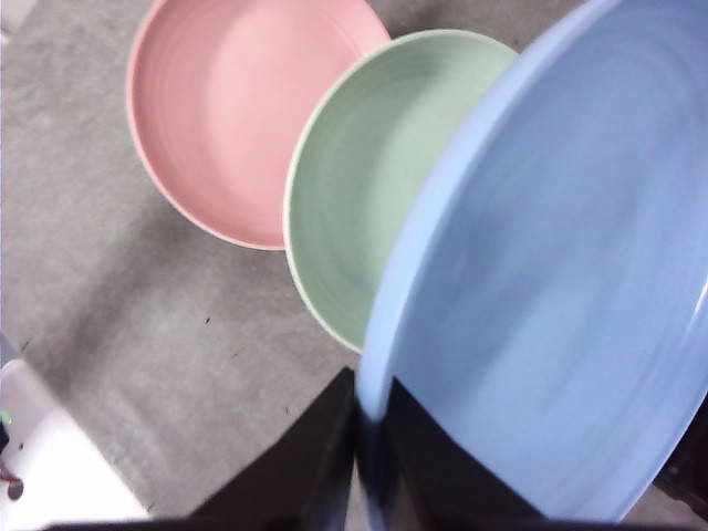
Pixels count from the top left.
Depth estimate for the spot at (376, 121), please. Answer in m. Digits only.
0.281
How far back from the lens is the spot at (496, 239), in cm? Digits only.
15.0
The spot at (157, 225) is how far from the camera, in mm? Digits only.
481
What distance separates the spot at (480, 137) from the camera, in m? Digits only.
0.095
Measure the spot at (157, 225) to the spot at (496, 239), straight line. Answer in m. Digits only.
0.409
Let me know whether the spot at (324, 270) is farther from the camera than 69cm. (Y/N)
N.
